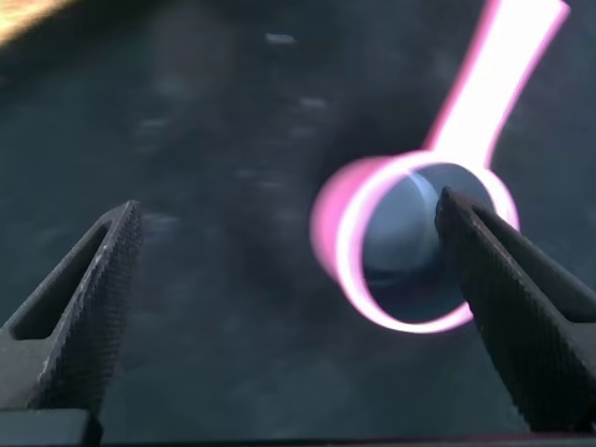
* **sensor-to-saucepan at <414, 236> distance:** 0.255 metres
* **sensor-to-spot at <253, 73> distance:** 0.209 metres
* **sensor-to-spot at <143, 236> distance:** 0.209 metres
* **sensor-to-spot at <479, 283> distance:** 0.105 metres
* **sensor-to-spot at <39, 320> distance:** 0.075 metres
* **sensor-to-spot at <219, 77> distance:** 0.205 metres
